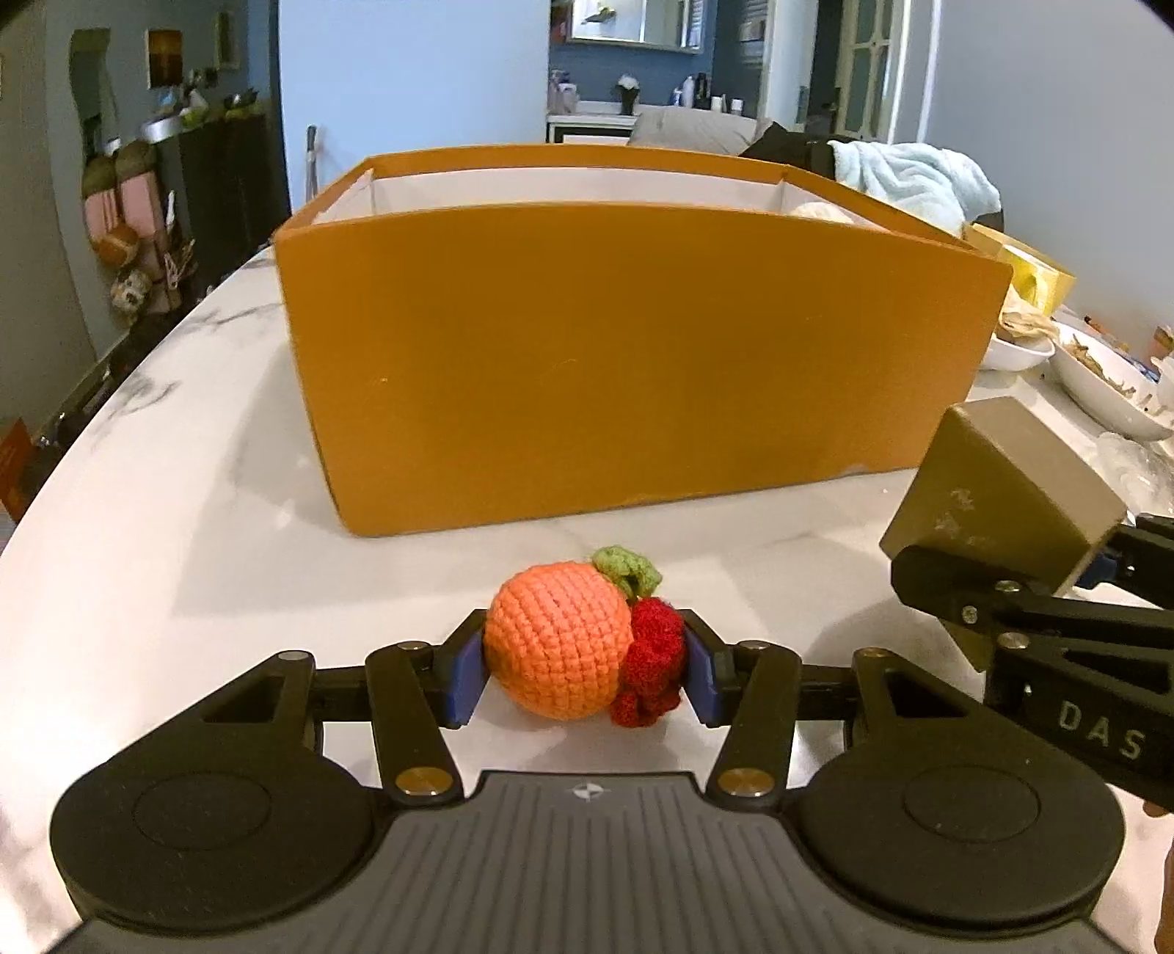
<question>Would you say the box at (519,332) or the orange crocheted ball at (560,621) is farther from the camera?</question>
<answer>box</answer>
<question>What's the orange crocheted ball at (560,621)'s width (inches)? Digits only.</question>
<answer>1.3</answer>
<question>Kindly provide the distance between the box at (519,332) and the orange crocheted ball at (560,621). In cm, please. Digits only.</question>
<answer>8.5</answer>
